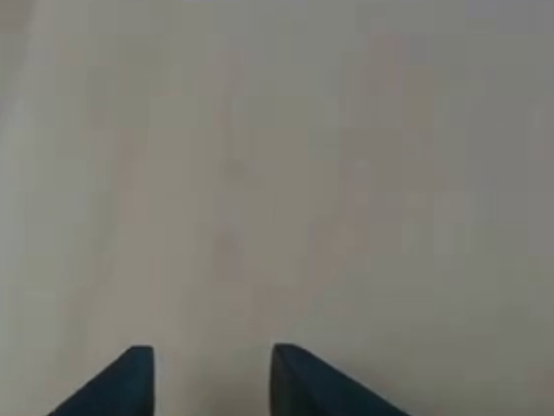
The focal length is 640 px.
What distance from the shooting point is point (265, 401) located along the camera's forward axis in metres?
0.112

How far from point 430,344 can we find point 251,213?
0.043 meters

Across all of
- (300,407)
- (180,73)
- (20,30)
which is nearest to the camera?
(300,407)

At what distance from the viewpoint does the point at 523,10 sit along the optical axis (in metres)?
0.124

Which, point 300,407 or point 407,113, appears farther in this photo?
point 407,113

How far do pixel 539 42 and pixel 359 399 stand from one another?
0.233ft

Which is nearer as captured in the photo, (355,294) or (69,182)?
(355,294)

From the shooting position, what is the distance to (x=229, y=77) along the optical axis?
14.3cm

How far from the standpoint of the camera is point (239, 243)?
127 millimetres

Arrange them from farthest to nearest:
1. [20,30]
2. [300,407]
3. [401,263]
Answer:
[20,30]
[401,263]
[300,407]

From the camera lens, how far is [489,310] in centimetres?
10.5

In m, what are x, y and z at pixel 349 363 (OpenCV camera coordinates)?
(0.012, 0.026, 0.107)

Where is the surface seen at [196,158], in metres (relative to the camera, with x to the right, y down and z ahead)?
(-0.018, -0.011, 0.139)

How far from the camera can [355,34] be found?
5.30 inches

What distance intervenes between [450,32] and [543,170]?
1.26 inches

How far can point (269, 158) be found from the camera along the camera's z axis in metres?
0.132

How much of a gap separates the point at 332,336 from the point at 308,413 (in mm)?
23

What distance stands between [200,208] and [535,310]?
0.064m

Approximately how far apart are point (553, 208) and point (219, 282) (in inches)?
2.27

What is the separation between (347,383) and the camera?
0.091m

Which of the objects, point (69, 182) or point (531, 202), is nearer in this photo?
point (531, 202)

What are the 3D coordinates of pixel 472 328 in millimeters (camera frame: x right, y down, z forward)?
(29, 19, 104)

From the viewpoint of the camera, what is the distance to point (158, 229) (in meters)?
0.136
